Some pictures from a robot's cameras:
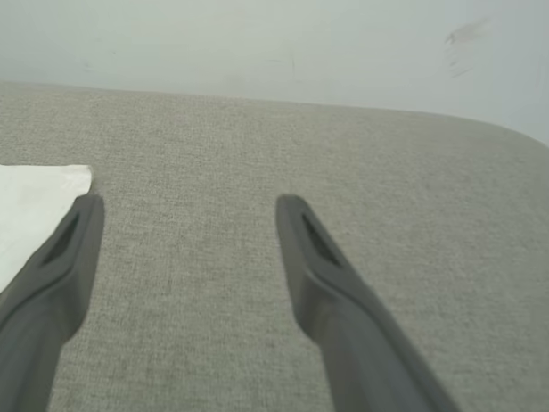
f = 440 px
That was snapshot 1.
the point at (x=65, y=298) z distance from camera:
7.6 centimetres
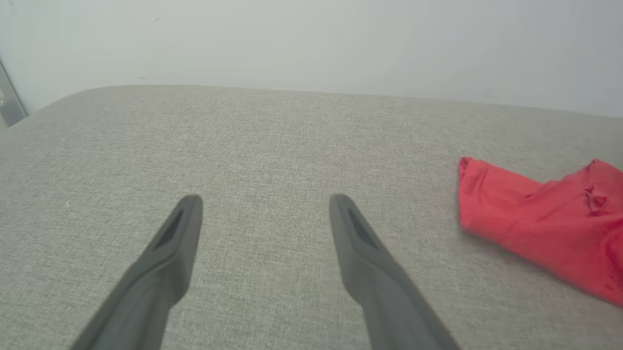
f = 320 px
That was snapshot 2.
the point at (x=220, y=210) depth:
21.4 centimetres
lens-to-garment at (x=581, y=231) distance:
17.0 centimetres
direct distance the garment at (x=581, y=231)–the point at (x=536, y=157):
13.1 centimetres
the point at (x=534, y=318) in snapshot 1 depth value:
23.8 centimetres
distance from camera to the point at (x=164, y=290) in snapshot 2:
7.1 centimetres
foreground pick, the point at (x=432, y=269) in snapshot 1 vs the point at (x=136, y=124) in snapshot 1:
the point at (x=432, y=269) in snapshot 1
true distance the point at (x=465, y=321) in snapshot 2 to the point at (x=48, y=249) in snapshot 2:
24.6 centimetres
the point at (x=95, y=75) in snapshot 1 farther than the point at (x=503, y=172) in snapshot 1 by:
19.6 centimetres
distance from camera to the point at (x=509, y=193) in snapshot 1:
32.8 centimetres
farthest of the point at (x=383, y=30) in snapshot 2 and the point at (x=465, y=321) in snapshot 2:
the point at (x=383, y=30) in snapshot 2
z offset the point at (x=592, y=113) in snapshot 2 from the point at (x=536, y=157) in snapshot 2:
30.3 centimetres
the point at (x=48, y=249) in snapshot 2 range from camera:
18.4 centimetres
